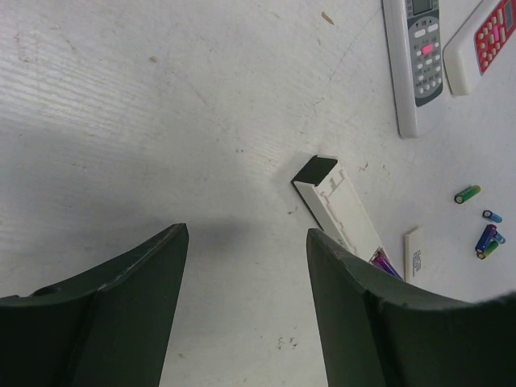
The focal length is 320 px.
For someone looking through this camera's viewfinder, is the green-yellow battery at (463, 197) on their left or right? right
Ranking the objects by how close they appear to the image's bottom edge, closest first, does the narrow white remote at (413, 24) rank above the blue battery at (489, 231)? no
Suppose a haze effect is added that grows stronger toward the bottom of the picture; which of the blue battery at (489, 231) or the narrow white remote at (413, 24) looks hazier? the blue battery
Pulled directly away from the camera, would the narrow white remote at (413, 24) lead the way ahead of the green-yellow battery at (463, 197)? no
